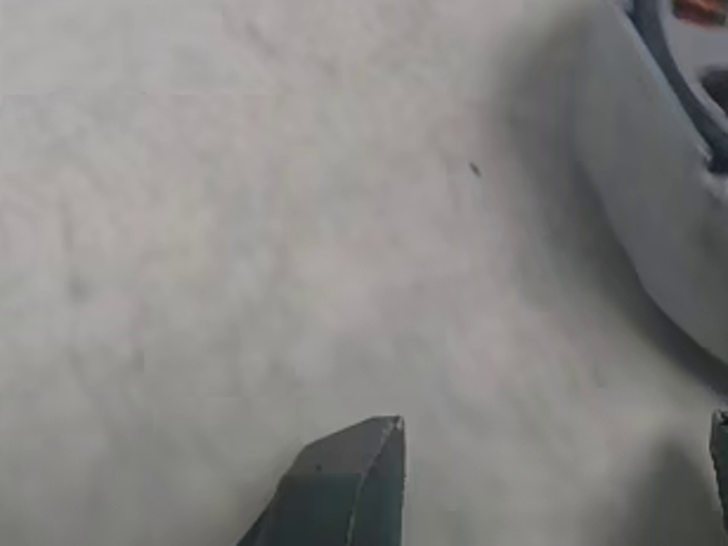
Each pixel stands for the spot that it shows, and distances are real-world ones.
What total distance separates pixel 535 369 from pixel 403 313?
1.6 cm

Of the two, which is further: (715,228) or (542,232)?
(542,232)

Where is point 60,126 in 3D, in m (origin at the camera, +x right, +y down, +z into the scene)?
(-0.037, -0.018, 0.123)

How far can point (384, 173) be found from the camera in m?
0.115

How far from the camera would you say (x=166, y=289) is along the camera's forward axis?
10.6 cm

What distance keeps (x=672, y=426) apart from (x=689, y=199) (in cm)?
2.1

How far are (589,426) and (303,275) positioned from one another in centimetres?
3.7

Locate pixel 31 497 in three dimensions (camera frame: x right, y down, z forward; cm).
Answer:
(-3.1, 2.1, 8.9)

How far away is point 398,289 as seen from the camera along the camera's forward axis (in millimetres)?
104

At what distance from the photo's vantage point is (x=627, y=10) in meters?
0.095

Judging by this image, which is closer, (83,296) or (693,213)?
(693,213)

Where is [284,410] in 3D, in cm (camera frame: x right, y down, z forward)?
(-0.8, 1.3, 9.2)

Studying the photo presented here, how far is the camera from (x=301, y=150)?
0.118m

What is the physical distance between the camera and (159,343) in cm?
10.0

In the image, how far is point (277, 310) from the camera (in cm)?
10.2

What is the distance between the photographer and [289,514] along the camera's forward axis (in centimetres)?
8.2

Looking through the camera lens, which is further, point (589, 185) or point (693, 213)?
point (589, 185)

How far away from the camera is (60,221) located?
114 mm

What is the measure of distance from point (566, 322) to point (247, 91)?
53mm
